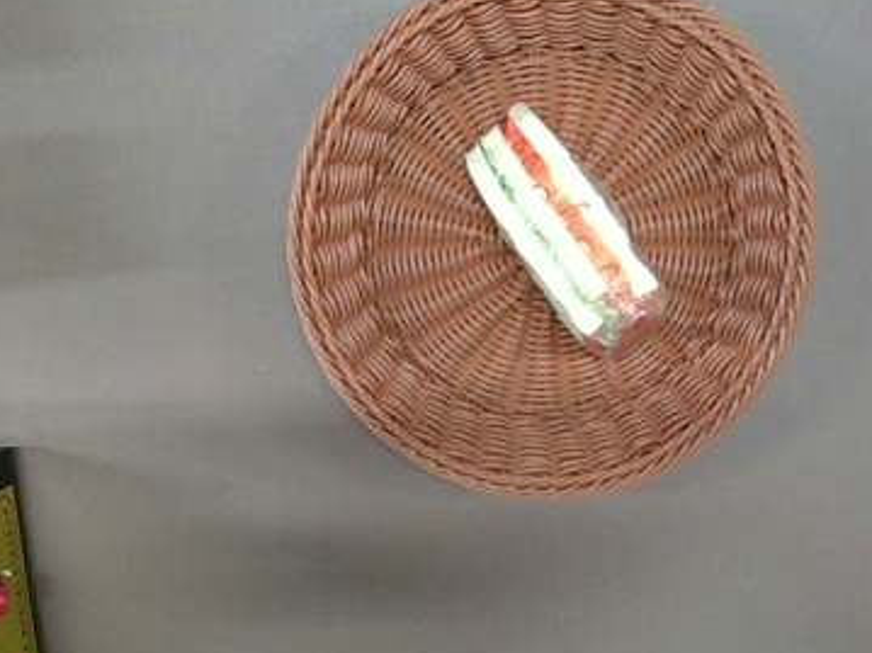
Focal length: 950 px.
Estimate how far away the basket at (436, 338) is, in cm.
52.8
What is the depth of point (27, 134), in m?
0.569
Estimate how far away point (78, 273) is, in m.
0.591
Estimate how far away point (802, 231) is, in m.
0.518
